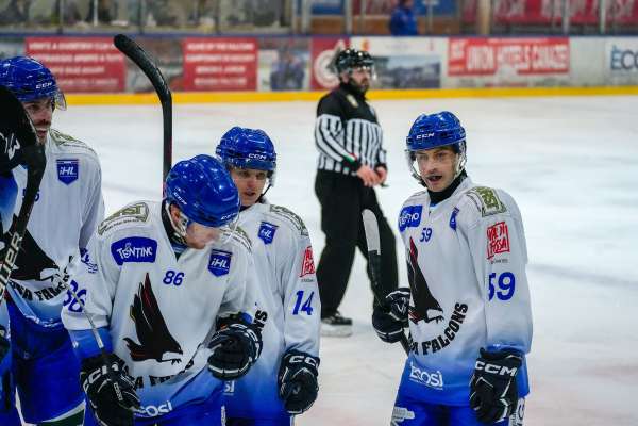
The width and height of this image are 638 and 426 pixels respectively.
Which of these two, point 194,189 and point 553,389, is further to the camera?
point 553,389

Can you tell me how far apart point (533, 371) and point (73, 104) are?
20.5m

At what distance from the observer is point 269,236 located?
7.10 meters

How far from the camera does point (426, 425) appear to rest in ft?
23.1

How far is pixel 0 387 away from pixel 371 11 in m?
33.2

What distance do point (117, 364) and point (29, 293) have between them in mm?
1660

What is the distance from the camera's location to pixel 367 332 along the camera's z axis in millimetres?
13047

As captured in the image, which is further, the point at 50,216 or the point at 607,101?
the point at 607,101

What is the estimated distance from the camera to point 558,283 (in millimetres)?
15156

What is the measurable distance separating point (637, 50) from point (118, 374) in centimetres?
3333

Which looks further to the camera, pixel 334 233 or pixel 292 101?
pixel 292 101

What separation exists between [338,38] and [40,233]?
27.6m

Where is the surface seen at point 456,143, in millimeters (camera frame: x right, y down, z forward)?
(384, -194, 6973)

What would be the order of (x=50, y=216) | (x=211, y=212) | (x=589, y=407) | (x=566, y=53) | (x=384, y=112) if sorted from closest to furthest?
(x=211, y=212), (x=50, y=216), (x=589, y=407), (x=384, y=112), (x=566, y=53)

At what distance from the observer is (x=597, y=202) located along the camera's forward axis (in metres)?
20.6

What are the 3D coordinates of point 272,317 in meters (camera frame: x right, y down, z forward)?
(-0.13, 0.30, 7.07)

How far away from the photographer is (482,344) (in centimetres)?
687

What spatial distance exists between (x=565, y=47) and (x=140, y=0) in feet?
22.8

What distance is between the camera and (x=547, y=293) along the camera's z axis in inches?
579

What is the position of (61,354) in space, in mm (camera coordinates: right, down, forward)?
(-811, 443, 7859)

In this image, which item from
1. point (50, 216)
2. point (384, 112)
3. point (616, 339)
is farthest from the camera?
point (384, 112)

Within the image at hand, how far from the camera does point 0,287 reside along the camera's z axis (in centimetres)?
591

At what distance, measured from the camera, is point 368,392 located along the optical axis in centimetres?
1095
